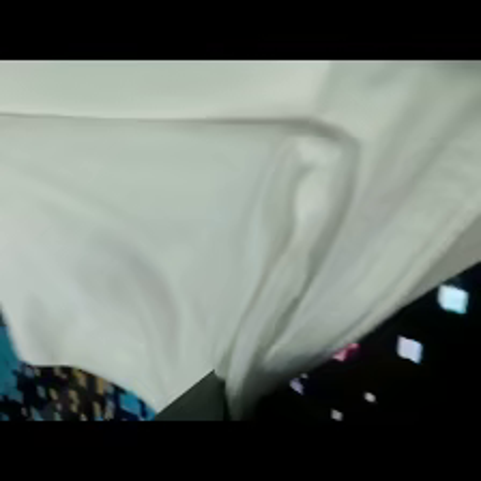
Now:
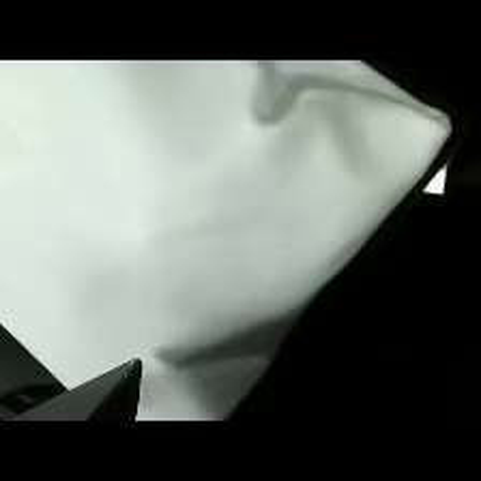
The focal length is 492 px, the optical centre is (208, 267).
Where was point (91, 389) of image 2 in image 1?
on the gripper
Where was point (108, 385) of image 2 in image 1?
on the gripper
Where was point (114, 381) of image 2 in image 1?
on the gripper
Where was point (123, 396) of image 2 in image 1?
on the gripper
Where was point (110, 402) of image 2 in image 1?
on the gripper
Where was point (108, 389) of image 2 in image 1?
on the gripper
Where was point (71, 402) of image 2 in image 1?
on the gripper
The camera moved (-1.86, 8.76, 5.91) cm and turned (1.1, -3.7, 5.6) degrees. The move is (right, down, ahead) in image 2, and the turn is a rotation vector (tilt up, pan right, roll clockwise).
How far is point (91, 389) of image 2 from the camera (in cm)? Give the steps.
Match in image 1: it moves with the camera, so can't triangulate
Depth ≈ 13.3 cm
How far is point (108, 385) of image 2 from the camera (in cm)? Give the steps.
Match in image 1: it moves with the camera, so can't triangulate
Depth ≈ 13.8 cm
